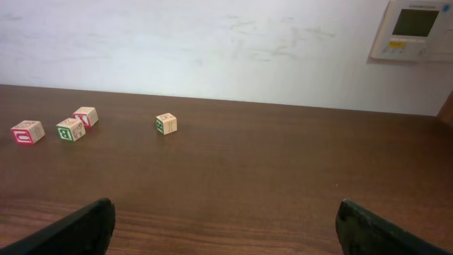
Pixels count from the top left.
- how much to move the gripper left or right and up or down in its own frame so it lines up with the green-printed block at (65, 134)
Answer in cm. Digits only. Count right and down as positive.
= -29.3, 11.4
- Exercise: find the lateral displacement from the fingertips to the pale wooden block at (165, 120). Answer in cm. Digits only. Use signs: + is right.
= -11.8
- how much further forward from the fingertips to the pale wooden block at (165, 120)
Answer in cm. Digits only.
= 34.5
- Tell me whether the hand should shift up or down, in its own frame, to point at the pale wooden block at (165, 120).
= down
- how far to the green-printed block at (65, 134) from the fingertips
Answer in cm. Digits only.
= 43.3
